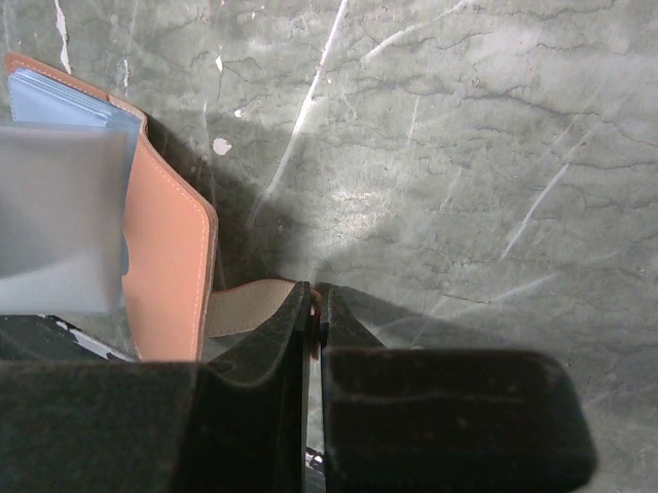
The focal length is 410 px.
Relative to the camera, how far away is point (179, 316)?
14.1 cm

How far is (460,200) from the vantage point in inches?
4.71

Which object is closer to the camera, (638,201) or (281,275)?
(638,201)

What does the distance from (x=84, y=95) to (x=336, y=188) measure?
0.386 feet

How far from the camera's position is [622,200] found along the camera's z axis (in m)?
0.102

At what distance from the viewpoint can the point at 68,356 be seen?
26.8 centimetres

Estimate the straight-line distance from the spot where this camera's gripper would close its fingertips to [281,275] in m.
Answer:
0.022

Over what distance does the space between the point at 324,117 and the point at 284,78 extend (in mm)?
19

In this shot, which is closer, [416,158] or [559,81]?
[559,81]

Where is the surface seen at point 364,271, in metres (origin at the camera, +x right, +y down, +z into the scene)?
(0.010, 0.010, 0.143)

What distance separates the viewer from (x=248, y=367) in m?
0.077

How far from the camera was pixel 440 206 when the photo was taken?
123 millimetres

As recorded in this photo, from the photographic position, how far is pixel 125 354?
23.7 cm

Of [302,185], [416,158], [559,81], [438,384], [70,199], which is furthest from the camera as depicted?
[70,199]

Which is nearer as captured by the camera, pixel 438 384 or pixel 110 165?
pixel 438 384

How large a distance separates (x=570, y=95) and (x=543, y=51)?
0.49 inches

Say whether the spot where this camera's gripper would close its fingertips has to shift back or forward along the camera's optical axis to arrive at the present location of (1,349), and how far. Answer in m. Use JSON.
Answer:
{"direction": "forward", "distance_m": 0.163}

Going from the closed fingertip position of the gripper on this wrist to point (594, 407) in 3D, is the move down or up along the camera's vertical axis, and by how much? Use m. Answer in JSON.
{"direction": "down", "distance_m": 0.034}

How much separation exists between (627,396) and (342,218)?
102mm

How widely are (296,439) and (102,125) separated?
146 mm

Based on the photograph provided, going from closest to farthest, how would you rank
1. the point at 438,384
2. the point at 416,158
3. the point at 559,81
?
the point at 438,384
the point at 559,81
the point at 416,158

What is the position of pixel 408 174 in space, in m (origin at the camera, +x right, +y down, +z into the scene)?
(0.022, -0.021, 0.124)

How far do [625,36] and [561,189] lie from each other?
3.7 centimetres

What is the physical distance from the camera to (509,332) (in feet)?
0.417

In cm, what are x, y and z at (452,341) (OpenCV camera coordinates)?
(3.9, 3.3, 13.7)

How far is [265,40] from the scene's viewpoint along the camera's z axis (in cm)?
12.9

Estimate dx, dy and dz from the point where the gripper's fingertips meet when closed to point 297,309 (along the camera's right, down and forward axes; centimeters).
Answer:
(-0.8, 0.2, -3.4)
